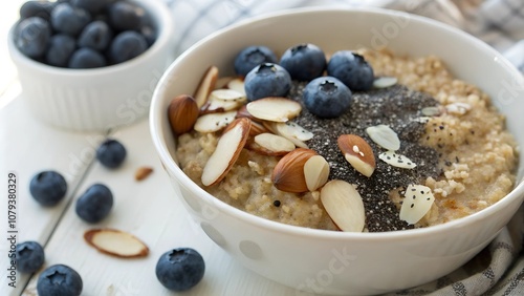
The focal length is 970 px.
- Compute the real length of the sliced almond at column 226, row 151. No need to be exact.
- 1 inch
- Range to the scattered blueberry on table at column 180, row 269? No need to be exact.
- 12 inches
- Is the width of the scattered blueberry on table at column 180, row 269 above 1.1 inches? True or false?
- false
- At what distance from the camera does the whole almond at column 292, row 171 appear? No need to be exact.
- 11 inches
